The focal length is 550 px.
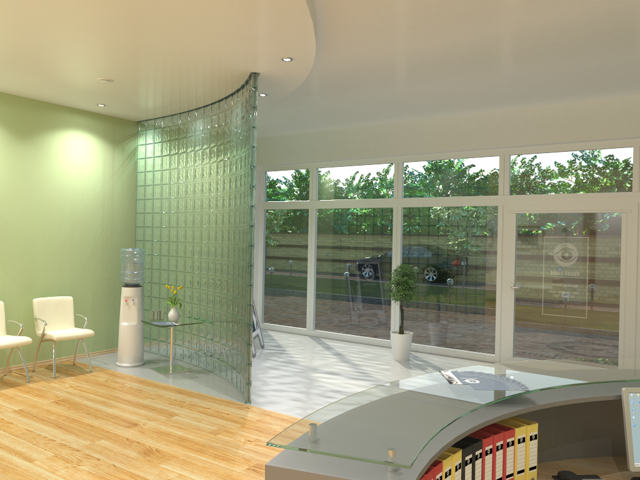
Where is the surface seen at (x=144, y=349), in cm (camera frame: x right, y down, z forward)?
(-255, 158, 803)

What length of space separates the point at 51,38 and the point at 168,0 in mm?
1465

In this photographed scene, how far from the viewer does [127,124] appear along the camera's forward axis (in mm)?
8038

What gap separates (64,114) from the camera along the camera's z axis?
7.25 m

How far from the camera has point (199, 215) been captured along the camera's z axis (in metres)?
7.18

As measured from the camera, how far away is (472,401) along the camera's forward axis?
1.93m

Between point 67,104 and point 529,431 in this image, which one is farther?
point 67,104

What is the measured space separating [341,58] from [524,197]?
11.4 ft

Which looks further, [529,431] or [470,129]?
[470,129]

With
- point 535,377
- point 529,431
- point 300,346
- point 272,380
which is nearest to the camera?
point 529,431

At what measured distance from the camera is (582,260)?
715 cm

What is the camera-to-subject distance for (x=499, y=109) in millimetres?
7536

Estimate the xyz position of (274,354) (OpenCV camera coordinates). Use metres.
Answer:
(-0.67, 1.65, 8.03)

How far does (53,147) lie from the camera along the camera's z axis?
7.14m

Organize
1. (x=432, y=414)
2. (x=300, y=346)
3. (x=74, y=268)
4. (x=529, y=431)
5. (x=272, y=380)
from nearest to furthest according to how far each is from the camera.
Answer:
(x=432, y=414), (x=529, y=431), (x=272, y=380), (x=74, y=268), (x=300, y=346)

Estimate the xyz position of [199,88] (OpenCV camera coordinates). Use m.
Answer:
(-1.36, -1.71, 6.24)

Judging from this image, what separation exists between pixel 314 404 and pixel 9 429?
2.75 metres

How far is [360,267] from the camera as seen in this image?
9.04 meters

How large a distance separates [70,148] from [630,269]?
7.31m

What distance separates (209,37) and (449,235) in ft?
15.8

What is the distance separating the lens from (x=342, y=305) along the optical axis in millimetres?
9249

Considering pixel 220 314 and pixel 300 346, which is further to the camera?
pixel 300 346

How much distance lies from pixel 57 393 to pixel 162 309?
82.8 inches
